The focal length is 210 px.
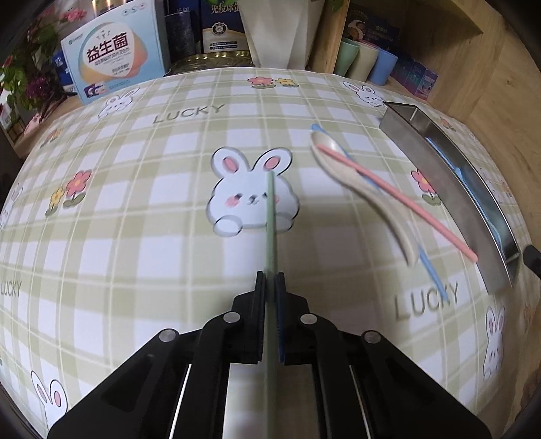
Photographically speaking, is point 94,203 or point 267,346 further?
point 94,203

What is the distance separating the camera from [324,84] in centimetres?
29.3

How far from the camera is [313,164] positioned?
185mm

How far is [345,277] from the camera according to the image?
0.136 metres

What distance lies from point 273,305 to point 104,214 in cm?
16.2

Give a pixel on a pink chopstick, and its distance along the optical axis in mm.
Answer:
(408, 203), 167 mm

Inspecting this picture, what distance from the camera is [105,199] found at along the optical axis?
0.152 m

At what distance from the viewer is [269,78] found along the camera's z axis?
0.285 metres

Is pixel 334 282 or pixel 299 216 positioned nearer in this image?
pixel 334 282

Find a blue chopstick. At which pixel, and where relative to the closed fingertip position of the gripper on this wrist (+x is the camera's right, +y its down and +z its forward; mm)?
[432,270], offset (144, 6, 7)

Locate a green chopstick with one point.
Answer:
[271, 216]

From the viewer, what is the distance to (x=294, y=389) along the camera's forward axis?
9.7cm

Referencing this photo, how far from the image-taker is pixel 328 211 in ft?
0.528

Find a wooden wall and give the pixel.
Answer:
(490, 84)

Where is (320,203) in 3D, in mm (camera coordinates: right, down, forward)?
(41, -17, 164)

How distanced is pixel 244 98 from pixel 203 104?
0.057 meters

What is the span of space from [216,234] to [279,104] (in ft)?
0.639

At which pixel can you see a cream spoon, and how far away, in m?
(355, 182), 0.168 m

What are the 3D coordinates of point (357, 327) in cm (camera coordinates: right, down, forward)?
(5.9, 6.9, 11.8)

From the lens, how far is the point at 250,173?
6.87 inches

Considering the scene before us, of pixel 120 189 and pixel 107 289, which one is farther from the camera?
pixel 120 189

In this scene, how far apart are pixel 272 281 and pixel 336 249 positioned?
5.3cm
